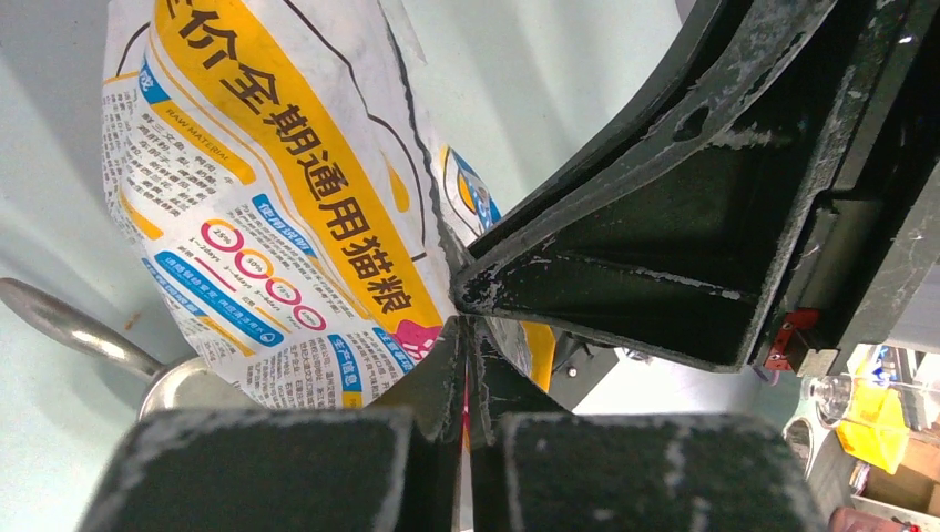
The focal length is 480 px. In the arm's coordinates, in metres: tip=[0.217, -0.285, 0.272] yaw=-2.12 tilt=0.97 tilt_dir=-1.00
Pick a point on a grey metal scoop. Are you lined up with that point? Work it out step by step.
Grey metal scoop: at (187, 387)
Going straight down, the gripper lands at: (394, 308)
Gap right in the image ≈ -0.073 m
Gap up in the image ≈ -0.074 m
Image right, in the arm's axes = (cos(yaw), sin(yaw)) = (cos(-2.12), sin(-2.12)) = (-0.522, -0.853)
Image up, in the arm's axes = (-sin(yaw), cos(yaw)) = (0.853, -0.522)
Move = gap right × image right + gap up × image up = -0.073 × (-0.522, -0.853) + (-0.074) × (0.853, -0.522) = (-0.025, 0.101) m
New position = tip + move = (0.217, -0.285) + (-0.025, 0.101) = (0.192, -0.184) m
Length of the move = √((-0.025)² + 0.101²) = 0.104 m
Lined up (within 0.02 m)? 0.104 ≥ 0.02, so no
